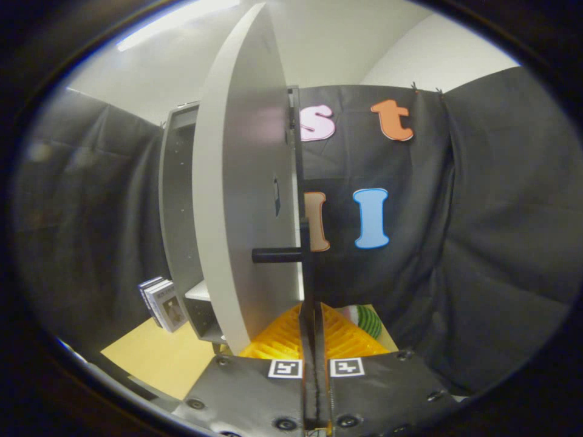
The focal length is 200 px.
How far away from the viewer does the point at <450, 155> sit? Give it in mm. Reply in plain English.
The estimated depth of the point at <450, 155> from the camera is 688 mm.

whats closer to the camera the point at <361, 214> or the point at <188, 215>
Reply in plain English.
Of the point at <188, 215> and the point at <361, 214>, the one nearer the lens is the point at <188, 215>.

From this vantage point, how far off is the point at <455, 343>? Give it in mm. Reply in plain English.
The estimated depth of the point at <455, 343> from the camera is 542 mm.

